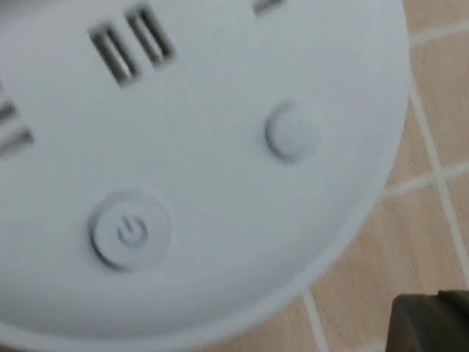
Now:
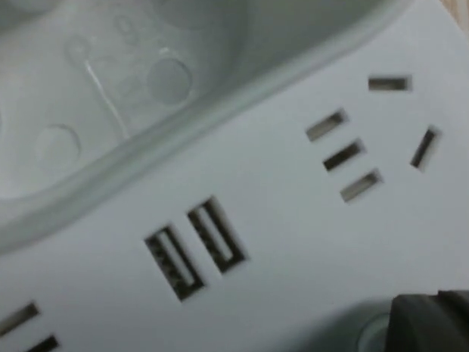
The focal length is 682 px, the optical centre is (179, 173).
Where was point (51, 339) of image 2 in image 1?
[8, 105]
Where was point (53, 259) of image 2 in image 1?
[12, 40]
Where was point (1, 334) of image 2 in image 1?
out of view
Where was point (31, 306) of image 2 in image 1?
out of view
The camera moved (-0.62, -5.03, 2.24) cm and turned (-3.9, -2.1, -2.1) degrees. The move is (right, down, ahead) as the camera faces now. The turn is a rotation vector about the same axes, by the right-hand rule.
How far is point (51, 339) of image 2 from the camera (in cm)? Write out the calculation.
Match in image 1: (8, 105)
Lens distortion: small
Without the rotation = (8, 105) rotated by (3.9, 2.1, 2.1) degrees = (36, 53)
Disparity in y = 53 − 339 = -286 px
Pixels from centre = 53 − 173 = -120 px
Depth = (focal length × move down − pixels from centre × move ahead) ÷ disparity = (682 × (-5.03) − (-120) × 2.24) ÷ (-286) = (-3430.46 − (-268.8)) ÷ (-286) = -3161.66 ÷ (-286) = 11.1 cm
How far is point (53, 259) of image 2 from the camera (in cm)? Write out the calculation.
Match in image 1: (12, 40)
Lens distortion: small
Without the rotation = (12, 40) rotated by (3.9, 2.1, 2.1) degrees = (42, -13)
Disparity in y = -13 − 259 = -272 px
Pixels from centre = -13 − 173 = -186 px
Depth = (focal length × move down − pixels from centre × move ahead) ÷ disparity = (682 × (-5.03) − (-186) × 2.24) ÷ (-272) = (-3430.46 − (-416.64)) ÷ (-272) = -3013.82 ÷ (-272) = 11.1 cm
